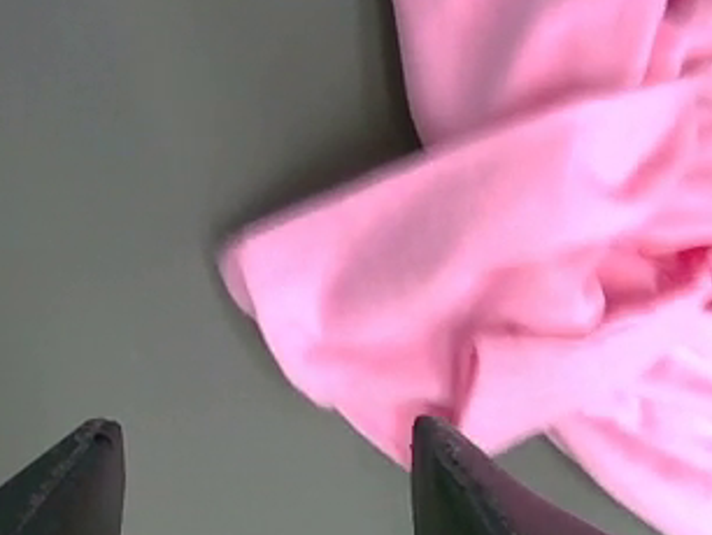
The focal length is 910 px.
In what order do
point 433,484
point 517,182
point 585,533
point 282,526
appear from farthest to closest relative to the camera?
point 282,526 > point 517,182 > point 433,484 > point 585,533

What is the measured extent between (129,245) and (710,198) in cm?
21.4

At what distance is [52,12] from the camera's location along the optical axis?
292mm

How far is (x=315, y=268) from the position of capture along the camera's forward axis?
0.307 m

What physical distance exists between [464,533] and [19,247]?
22.7cm

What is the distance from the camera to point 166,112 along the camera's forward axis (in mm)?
307

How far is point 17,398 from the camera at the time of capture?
29.6cm

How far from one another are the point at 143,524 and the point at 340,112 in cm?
16.3

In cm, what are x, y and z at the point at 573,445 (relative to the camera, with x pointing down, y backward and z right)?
(6.8, -35.3, 8.2)

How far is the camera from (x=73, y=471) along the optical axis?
0.112m

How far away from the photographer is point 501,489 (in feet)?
0.364

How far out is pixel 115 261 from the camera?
1.000 ft

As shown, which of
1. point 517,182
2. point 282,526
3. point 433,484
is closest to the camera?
point 433,484

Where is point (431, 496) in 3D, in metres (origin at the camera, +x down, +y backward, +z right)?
(0.033, -0.129, 0.011)

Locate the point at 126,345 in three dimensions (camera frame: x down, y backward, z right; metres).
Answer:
(0.027, -0.308, -0.080)

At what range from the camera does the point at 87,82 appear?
297 millimetres

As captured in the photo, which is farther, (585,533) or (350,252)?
(350,252)

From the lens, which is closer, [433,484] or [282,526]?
[433,484]

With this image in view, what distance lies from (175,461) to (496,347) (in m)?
0.121

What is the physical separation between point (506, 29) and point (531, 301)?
0.299ft

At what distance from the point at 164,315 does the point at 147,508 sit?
70mm

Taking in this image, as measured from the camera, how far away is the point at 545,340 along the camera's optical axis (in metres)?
0.337
